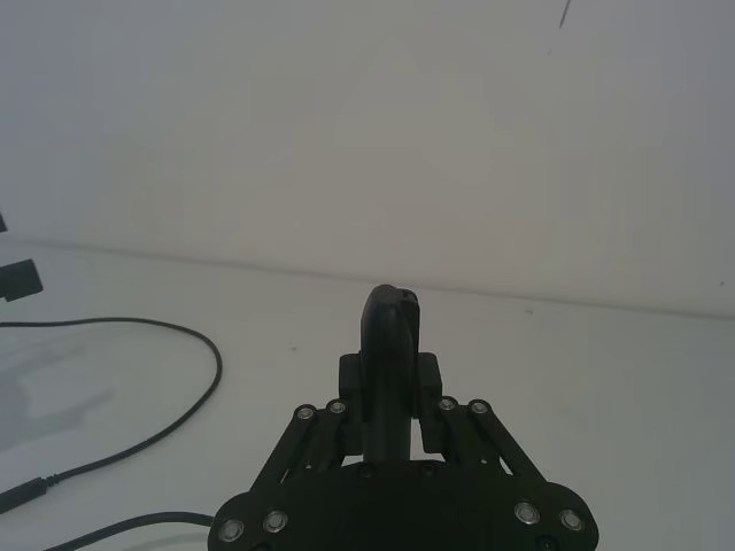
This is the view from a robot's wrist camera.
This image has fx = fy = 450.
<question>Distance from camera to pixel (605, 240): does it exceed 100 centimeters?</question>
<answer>No</answer>
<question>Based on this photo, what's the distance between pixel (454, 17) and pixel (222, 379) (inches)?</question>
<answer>It's about 16.2 inches.</answer>
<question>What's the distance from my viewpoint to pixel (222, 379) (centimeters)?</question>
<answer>It's 42.3 centimeters away.</answer>
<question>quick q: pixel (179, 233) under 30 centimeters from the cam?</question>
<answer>No</answer>
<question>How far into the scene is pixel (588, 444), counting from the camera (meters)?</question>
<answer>Depth: 0.351 meters.</answer>
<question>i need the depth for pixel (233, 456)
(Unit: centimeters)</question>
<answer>The camera is 35.3 centimeters from pixel (233, 456).</answer>
